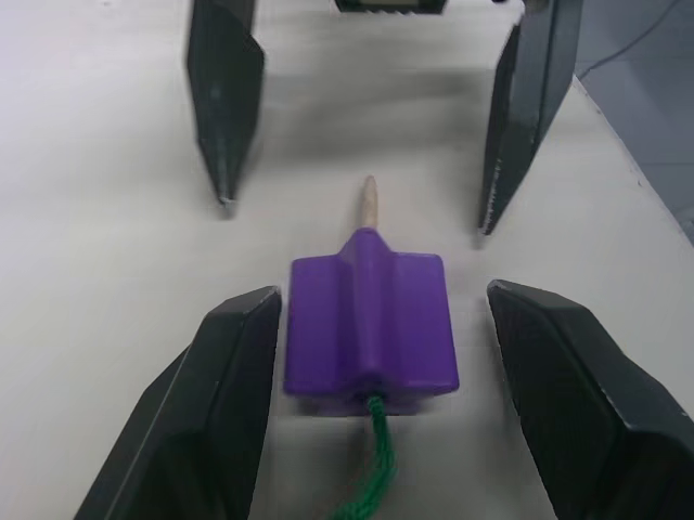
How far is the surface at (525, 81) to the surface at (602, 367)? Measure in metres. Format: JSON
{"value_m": 0.071}
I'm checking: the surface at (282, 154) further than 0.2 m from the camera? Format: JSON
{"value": false}
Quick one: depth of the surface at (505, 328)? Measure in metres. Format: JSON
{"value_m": 0.086}
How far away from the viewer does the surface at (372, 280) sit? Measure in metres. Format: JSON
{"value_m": 0.081}
